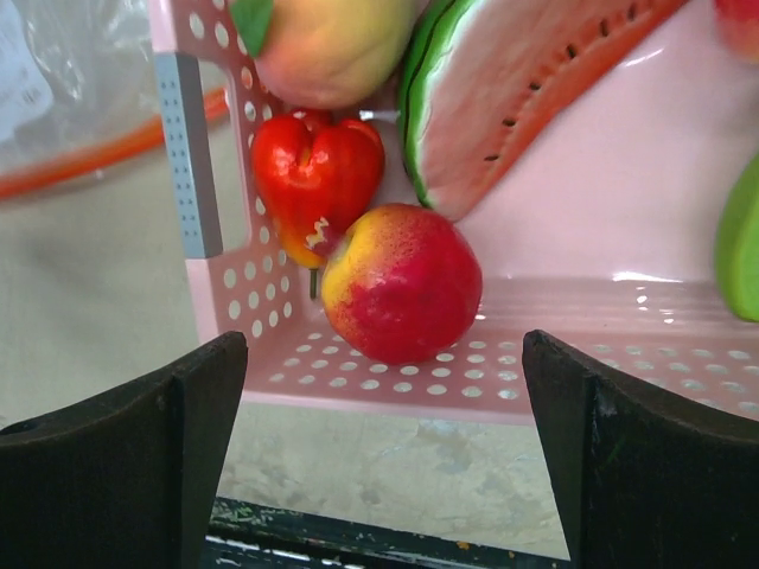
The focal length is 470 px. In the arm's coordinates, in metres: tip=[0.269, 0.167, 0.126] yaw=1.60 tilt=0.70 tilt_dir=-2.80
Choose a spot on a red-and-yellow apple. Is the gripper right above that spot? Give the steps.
Red-and-yellow apple: pixel (402, 283)
Going straight down, the gripper lands at: (409, 309)
Error right in the picture ≈ -0.003 m
Error up in the picture ≈ 0.010 m
Picture right, in the arm's axes = (cos(yaw), sin(yaw)) = (cos(1.60), sin(1.60)) = (-0.029, 1.000)
Picture up, in the arm's axes = (-sin(yaw), cos(yaw)) = (-1.000, -0.029)
Move = error right × picture right + error up × picture up = -0.003 × (-0.029, 1.000) + 0.010 × (-1.000, -0.029) = (-0.010, -0.003) m
New position = tip + move = (0.269, 0.167) + (-0.010, -0.003) = (0.259, 0.164) m
Distance to move = √((-0.010)² + (-0.003)²) = 0.010 m
Lined up (within 0.02 m)? 0.010 < 0.02, so yes
